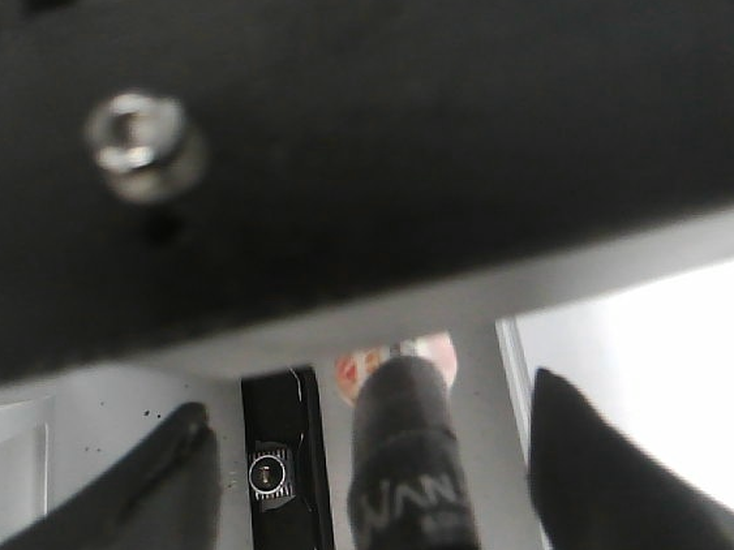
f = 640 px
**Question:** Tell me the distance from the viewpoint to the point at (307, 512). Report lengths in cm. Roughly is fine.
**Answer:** About 97 cm from the camera.

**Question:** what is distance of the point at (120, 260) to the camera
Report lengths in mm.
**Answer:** Looks like 50 mm.

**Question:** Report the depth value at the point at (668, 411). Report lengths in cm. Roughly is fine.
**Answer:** I'd estimate 33 cm.

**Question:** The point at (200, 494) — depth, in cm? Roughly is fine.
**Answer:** The camera is 10 cm from the point at (200, 494).

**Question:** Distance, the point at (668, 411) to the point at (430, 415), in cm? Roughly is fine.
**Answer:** It's about 26 cm.

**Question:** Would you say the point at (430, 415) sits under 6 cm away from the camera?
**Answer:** No.

